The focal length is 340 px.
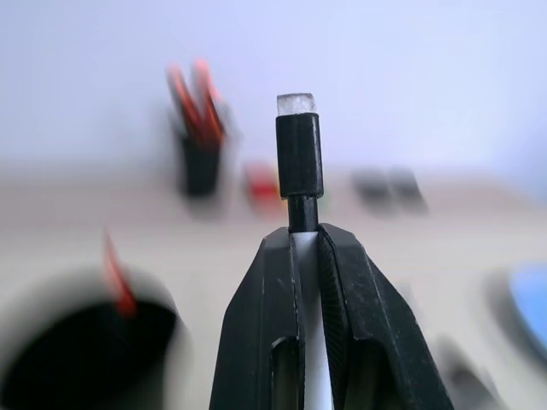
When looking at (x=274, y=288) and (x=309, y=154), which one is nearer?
(x=274, y=288)

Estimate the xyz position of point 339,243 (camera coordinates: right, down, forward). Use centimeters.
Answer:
(1.6, 0.9, 8.4)

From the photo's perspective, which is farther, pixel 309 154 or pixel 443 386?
pixel 309 154

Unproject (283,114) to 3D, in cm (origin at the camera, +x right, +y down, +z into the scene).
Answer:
(0.3, -2.8, 10.5)

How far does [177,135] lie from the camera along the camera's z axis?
1.467 ft

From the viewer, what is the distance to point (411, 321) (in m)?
0.06

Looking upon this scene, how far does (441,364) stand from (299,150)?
0.31 m

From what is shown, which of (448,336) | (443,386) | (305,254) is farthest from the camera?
(448,336)

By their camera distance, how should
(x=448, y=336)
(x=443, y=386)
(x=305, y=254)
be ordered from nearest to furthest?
(x=443, y=386) → (x=305, y=254) → (x=448, y=336)

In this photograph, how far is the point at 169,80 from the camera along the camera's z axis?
502mm

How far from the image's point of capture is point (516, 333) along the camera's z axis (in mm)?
368

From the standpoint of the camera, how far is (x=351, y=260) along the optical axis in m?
0.08

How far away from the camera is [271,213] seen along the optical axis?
50.8cm

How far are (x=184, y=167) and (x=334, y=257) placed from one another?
41.8 cm

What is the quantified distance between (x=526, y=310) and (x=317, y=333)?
41.3 cm

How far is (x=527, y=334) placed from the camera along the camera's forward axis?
362 mm

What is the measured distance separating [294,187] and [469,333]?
0.35 meters

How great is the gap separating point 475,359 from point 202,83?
440 millimetres

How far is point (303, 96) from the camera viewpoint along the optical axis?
4.23 inches

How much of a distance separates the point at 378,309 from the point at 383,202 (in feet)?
1.85

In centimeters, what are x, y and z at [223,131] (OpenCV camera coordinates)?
(-6.9, -10.3, 46.3)

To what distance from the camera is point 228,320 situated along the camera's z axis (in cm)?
6.5

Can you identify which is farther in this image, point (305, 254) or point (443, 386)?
point (305, 254)
